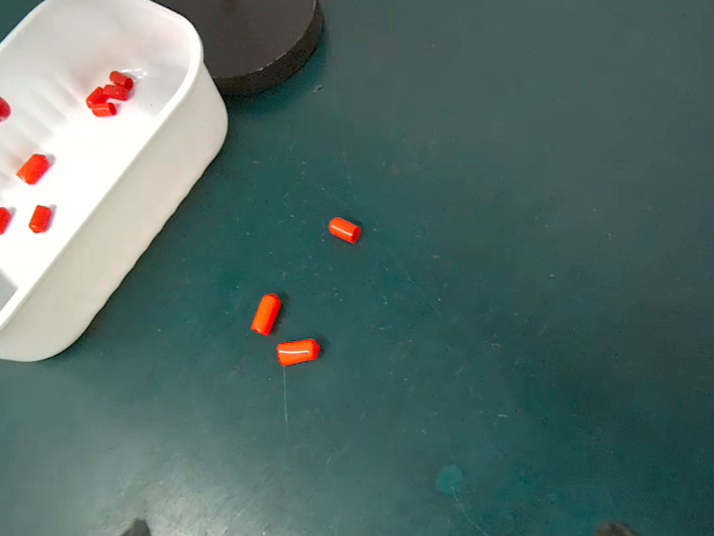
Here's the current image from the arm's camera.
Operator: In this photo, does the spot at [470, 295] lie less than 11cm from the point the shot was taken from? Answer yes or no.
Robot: no
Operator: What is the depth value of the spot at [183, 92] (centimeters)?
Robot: 29.5cm
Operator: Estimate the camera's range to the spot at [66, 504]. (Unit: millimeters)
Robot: 272mm
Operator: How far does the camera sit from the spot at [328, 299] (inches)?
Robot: 11.6in
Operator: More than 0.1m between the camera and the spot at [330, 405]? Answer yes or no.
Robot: yes
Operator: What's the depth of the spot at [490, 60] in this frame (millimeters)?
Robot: 348mm
